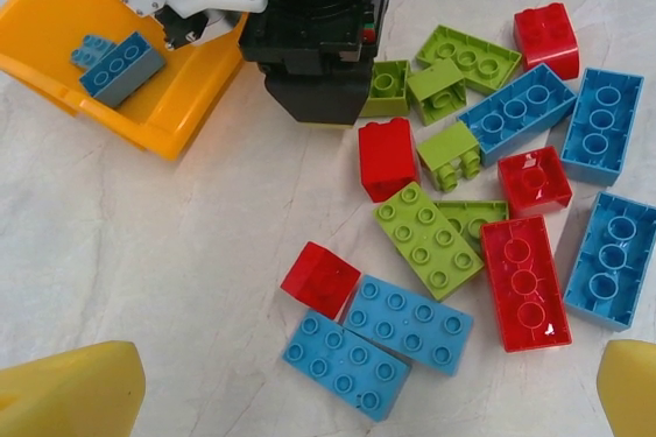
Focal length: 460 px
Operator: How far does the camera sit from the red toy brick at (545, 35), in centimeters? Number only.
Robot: 28.9
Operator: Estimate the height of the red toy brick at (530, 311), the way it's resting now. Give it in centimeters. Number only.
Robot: 3.2
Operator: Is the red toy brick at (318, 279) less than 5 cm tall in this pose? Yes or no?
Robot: yes
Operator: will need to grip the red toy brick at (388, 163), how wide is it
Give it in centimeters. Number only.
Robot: 3.2
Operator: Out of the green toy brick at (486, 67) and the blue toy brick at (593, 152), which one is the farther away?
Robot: green toy brick
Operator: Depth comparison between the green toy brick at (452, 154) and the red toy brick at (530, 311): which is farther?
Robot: green toy brick
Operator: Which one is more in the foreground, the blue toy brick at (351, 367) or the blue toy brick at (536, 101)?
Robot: blue toy brick at (351, 367)
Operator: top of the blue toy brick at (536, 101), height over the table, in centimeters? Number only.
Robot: 2.5
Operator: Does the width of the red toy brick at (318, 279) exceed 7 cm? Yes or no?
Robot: no
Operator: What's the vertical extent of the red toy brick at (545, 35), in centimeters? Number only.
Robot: 2.1
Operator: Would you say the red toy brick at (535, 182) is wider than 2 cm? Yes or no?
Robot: yes
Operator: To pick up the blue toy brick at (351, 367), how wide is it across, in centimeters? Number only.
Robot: 3.1
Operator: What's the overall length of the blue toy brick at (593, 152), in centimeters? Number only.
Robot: 6.8
